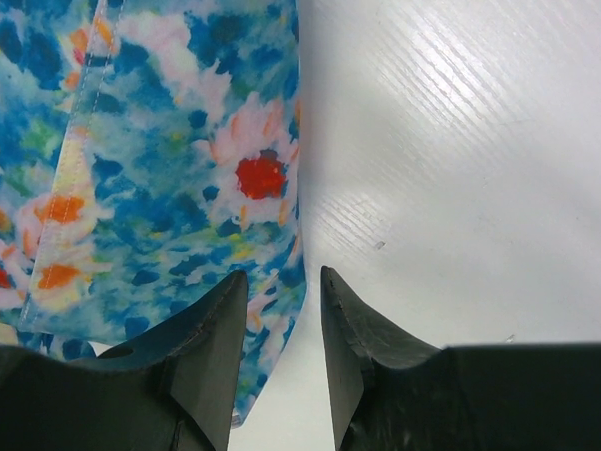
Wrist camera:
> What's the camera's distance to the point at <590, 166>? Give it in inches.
6.8
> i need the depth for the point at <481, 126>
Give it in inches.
6.7
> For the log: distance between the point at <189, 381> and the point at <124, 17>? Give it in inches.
4.1
